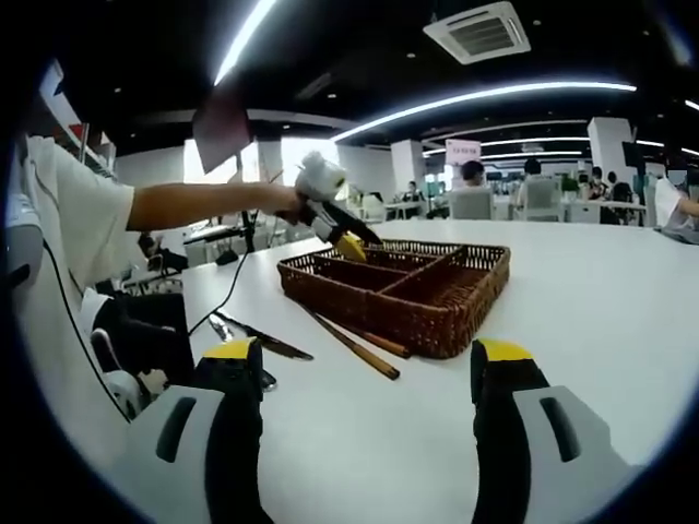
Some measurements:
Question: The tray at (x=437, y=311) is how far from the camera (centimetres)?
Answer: 18.3

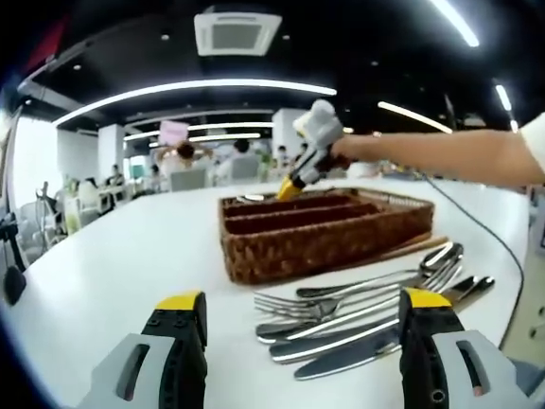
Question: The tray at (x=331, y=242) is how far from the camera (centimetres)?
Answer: 20.8

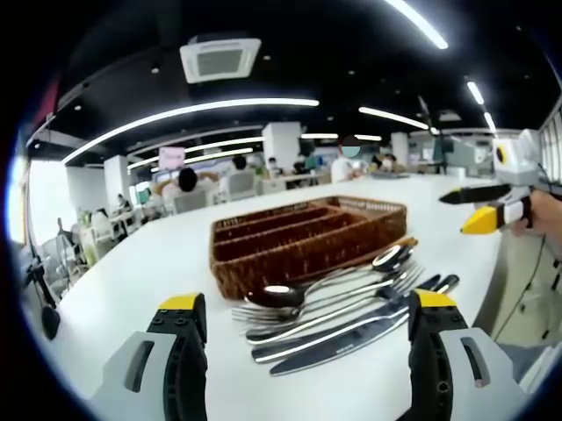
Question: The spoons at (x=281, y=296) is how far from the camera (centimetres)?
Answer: 17.9

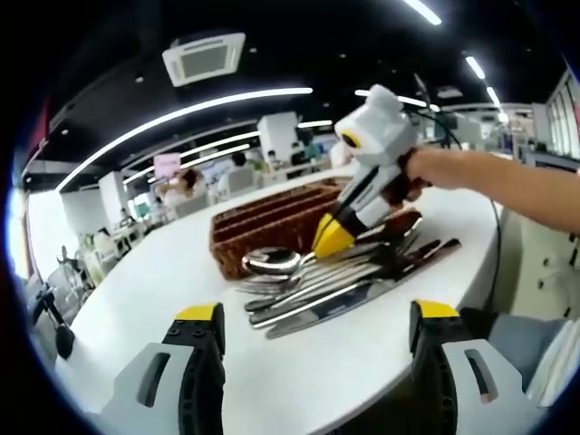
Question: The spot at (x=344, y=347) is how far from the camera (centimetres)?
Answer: 10.5

